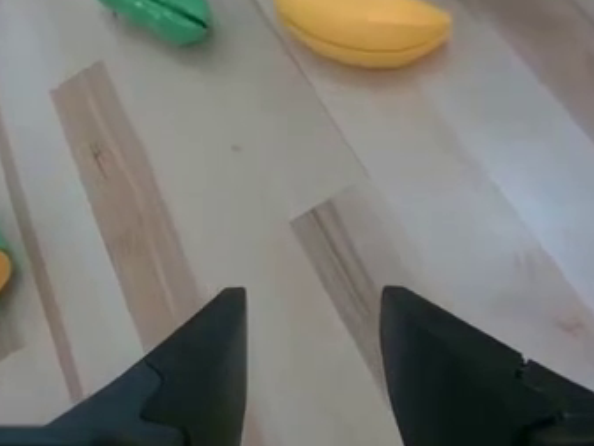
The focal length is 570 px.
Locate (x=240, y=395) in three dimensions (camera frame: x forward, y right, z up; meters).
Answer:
(0.090, -0.009, -0.027)

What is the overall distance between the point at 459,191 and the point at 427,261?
0.035 metres

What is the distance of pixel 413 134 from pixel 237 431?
211 millimetres

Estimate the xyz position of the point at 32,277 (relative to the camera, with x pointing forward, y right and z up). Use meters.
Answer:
(0.300, -0.142, -0.029)

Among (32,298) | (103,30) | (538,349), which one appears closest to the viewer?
(538,349)

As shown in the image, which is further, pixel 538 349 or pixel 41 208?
pixel 41 208

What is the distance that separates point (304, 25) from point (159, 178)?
107 millimetres

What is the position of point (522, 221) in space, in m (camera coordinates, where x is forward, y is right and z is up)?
(0.252, 0.096, 0.001)

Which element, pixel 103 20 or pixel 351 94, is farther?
pixel 103 20

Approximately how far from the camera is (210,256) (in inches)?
11.03

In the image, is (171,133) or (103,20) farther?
(103,20)

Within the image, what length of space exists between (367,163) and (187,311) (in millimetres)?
111

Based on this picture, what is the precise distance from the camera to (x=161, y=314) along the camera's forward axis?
0.910 feet

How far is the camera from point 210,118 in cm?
30.3

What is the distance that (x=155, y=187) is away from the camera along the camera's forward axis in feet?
0.980

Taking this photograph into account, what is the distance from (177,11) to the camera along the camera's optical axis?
296 mm

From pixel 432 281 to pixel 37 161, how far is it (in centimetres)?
22.7

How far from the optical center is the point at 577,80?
0.866 feet

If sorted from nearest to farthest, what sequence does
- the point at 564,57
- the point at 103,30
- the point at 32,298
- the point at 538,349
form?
the point at 538,349 < the point at 564,57 < the point at 32,298 < the point at 103,30

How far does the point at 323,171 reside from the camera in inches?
11.01

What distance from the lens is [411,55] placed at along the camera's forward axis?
0.270 metres

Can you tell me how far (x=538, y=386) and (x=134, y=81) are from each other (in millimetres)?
298

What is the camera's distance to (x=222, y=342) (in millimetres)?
80
